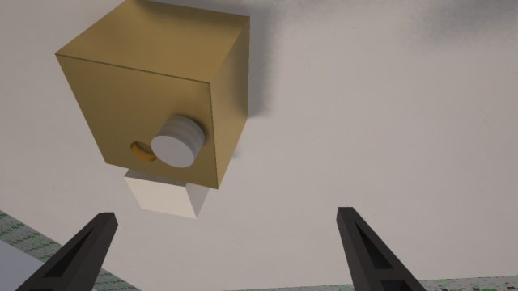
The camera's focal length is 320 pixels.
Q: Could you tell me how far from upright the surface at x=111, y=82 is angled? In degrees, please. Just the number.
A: 90
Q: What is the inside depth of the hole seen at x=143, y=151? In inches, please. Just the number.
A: 0.2
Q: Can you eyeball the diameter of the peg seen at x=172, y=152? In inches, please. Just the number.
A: 0.8
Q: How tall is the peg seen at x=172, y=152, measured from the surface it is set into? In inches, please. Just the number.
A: 0.5
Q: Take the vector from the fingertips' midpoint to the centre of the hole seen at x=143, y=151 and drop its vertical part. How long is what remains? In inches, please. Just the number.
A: 3.1
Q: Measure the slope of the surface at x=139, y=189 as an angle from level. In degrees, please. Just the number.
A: 0
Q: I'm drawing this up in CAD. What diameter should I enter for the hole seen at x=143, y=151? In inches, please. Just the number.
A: 0.6
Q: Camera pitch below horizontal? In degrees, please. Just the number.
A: 42
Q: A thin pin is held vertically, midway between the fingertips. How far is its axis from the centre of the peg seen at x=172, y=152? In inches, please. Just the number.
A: 1.7
